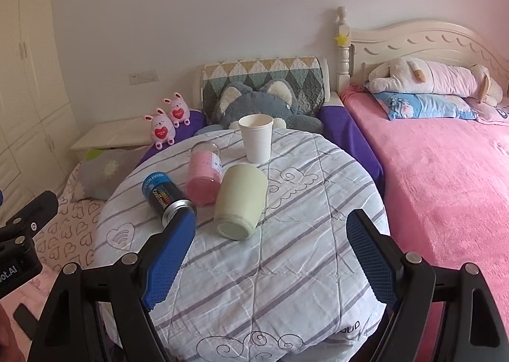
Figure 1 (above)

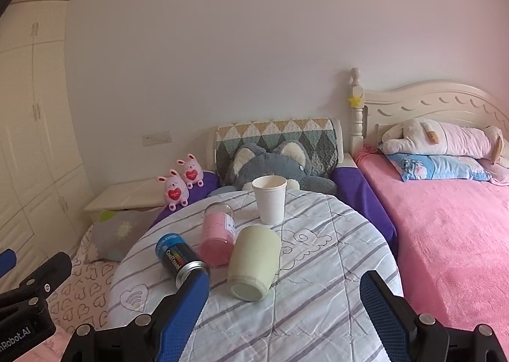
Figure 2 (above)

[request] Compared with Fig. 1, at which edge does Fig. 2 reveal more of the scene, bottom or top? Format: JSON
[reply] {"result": "top"}
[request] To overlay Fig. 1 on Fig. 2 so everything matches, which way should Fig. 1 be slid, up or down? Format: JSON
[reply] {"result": "down"}
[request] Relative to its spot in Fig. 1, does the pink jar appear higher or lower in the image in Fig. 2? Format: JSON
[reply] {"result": "lower"}
